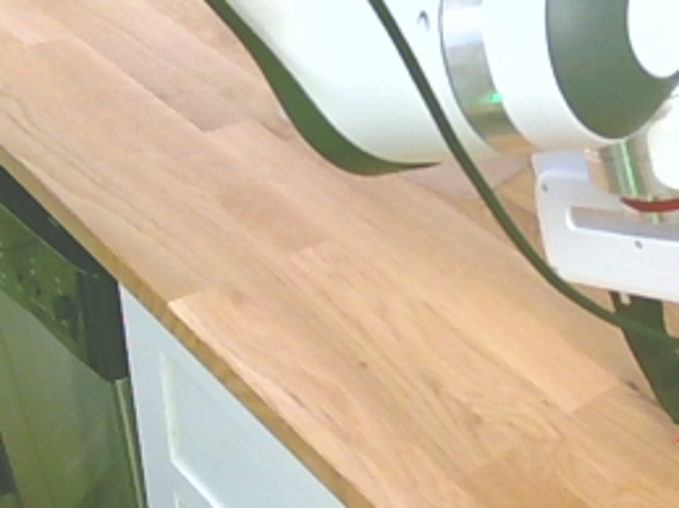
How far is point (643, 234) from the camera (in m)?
0.54
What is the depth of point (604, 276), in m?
0.58
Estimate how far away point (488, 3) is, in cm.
37.7
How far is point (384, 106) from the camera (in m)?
0.42
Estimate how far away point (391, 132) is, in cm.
42.9
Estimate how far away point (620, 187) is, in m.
0.50
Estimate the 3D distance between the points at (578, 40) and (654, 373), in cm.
28.4
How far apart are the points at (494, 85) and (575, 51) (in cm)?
3.5
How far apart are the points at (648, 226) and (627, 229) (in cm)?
1.6
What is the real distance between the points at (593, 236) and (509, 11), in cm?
21.7
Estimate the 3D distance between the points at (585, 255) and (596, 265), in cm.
0.9
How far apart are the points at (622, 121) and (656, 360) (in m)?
0.24
